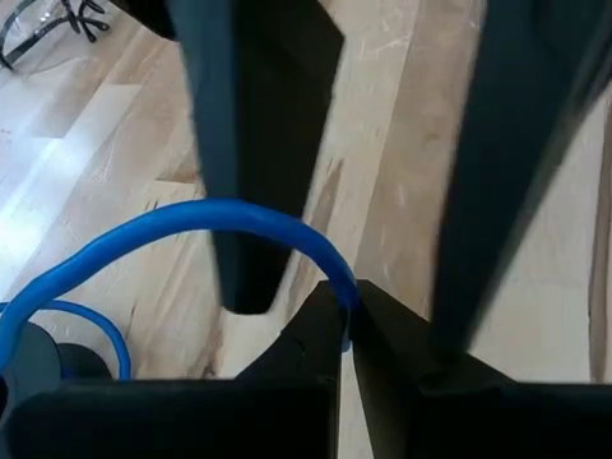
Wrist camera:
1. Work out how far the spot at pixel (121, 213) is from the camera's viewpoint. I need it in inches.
9.1 inches
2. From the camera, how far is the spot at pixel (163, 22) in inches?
5.2 inches
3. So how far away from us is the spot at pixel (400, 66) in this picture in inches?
9.3 inches
